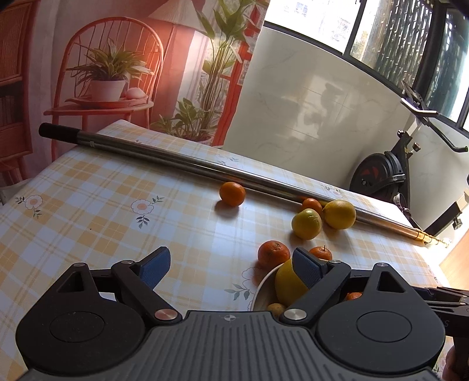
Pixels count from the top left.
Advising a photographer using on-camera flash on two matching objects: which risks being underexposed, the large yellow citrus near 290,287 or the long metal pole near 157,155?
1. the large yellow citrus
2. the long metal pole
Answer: 2
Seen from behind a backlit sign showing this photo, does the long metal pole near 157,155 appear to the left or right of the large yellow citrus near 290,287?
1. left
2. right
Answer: 2
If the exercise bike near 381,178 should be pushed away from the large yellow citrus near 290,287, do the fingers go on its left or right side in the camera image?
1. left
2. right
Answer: 1
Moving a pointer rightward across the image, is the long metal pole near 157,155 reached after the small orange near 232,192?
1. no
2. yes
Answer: 1
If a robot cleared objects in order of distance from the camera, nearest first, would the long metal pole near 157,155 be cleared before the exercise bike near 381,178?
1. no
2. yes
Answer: 2
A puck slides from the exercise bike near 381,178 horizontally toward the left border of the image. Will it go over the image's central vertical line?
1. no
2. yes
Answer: 2
